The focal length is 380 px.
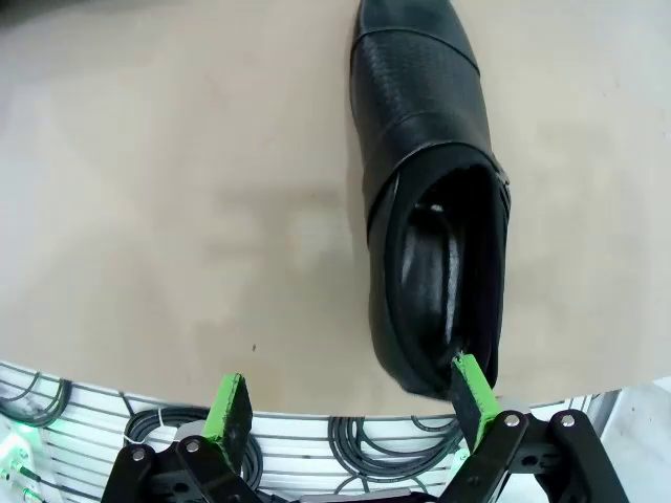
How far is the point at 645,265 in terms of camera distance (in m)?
0.273

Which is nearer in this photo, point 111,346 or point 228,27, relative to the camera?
point 228,27

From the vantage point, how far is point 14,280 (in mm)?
228

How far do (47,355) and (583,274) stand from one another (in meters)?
0.450

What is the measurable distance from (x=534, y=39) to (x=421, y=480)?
536 millimetres

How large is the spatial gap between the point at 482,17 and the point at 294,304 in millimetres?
250

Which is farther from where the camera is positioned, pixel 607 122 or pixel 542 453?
pixel 607 122

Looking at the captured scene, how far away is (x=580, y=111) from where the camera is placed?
24.3cm

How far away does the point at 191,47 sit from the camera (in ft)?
0.704

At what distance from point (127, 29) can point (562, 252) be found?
36.7 centimetres

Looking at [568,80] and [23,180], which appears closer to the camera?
[23,180]

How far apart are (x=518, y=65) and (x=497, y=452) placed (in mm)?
262

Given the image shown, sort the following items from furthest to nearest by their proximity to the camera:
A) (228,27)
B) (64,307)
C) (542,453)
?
1. (64,307)
2. (228,27)
3. (542,453)

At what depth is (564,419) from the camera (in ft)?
0.291

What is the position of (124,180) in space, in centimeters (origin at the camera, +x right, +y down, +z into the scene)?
(-14.3, -5.1, 22.6)

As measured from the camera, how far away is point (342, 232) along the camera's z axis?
24.5 cm

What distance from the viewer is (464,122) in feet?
0.540

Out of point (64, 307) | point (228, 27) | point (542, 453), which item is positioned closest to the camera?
point (542, 453)

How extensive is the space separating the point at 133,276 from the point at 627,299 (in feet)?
1.363

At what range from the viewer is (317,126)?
23.2 centimetres

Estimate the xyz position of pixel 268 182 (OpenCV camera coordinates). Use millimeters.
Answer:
(-42, -46, 236)

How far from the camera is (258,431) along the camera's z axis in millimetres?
427

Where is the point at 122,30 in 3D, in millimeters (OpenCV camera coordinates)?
(-152, -161, 206)
